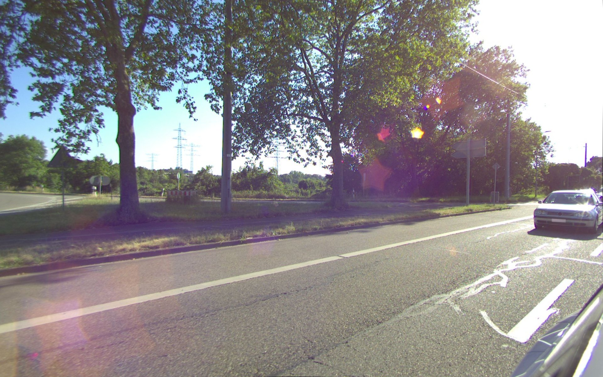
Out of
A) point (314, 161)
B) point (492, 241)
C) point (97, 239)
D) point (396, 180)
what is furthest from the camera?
point (396, 180)

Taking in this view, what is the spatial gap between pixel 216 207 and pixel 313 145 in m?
8.12

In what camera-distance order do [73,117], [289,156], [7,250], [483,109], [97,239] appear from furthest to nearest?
[483,109] > [289,156] > [73,117] > [97,239] > [7,250]

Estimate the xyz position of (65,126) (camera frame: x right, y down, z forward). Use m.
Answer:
(-9.31, -2.26, 12.48)

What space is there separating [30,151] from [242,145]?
141 ft

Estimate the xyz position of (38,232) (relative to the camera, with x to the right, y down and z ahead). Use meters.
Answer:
(-7.25, 1.29, 8.74)

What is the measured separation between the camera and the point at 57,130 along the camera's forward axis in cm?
1181

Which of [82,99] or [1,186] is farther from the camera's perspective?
[1,186]

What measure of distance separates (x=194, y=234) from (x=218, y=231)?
714 mm

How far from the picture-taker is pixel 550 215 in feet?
36.0

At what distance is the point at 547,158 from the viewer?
46093 mm

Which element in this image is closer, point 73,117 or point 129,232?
point 129,232

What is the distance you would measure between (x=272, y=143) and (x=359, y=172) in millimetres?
31947

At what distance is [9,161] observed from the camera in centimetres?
4569

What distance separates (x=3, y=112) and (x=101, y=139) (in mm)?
3014

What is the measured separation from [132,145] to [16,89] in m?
4.27

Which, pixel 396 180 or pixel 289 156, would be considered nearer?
pixel 289 156

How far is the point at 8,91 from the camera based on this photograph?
9.48 meters

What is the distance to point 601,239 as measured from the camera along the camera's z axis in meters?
8.85

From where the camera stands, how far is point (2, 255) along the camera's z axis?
557 cm

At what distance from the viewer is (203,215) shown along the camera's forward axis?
12870 millimetres

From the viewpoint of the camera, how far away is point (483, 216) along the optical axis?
15130 mm

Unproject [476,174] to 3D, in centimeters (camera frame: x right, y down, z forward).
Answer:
(2204, -120, 3830)
